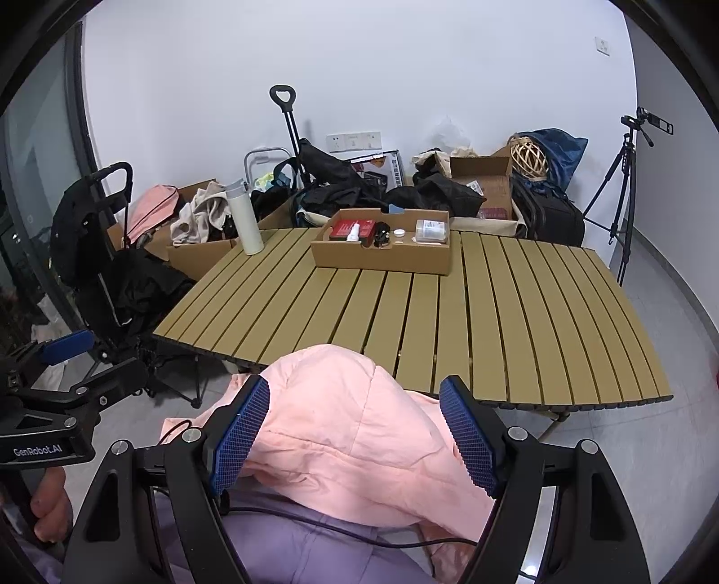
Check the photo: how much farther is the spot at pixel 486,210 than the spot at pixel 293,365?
Around 48.6 cm deeper.

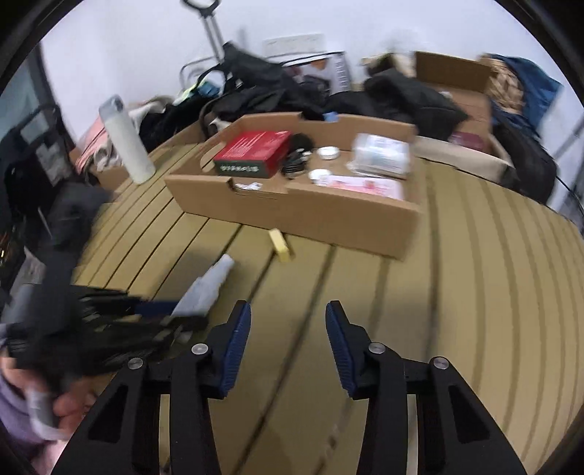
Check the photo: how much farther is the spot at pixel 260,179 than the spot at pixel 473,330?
Around 18.1 cm deeper.

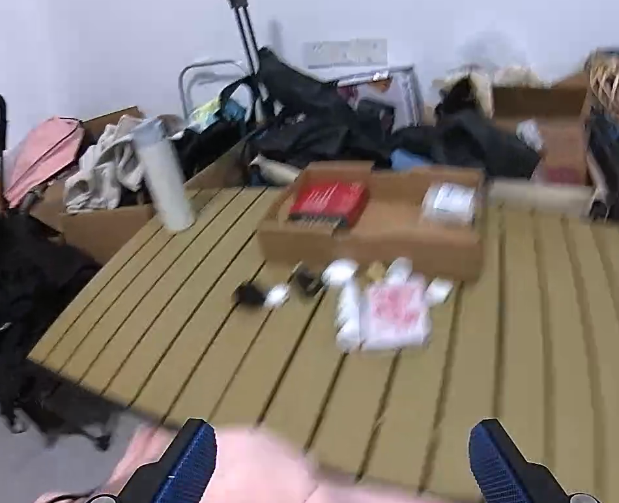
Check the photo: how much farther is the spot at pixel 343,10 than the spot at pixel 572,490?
Around 76.3 cm deeper.

